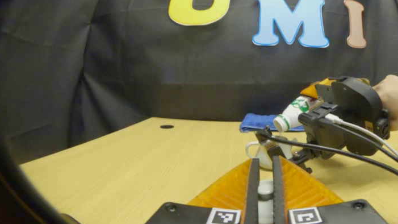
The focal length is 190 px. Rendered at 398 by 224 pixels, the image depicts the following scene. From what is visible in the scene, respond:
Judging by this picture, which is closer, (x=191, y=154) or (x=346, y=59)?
(x=191, y=154)

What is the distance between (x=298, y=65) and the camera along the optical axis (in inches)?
26.70

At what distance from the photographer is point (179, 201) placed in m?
0.280

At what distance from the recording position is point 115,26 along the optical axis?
812 mm

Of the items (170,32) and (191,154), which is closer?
(191,154)

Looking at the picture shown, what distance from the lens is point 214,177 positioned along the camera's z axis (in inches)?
14.11

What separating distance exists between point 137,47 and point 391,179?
1.053 metres

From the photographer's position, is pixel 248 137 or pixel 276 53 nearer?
pixel 248 137

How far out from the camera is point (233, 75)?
2.467 feet

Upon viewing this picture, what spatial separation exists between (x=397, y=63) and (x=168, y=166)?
118.7 centimetres

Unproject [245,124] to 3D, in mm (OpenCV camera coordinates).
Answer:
(178, 55, 681)

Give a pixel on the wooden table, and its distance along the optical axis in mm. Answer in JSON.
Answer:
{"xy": [136, 168], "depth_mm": 397}

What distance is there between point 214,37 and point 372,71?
2.793 ft

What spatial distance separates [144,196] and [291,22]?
88.8cm

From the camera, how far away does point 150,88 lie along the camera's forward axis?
33.49 inches

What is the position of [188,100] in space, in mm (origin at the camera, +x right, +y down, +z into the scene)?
(-48, -59, 840)

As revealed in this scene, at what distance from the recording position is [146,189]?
311 millimetres

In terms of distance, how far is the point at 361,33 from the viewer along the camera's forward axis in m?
0.557
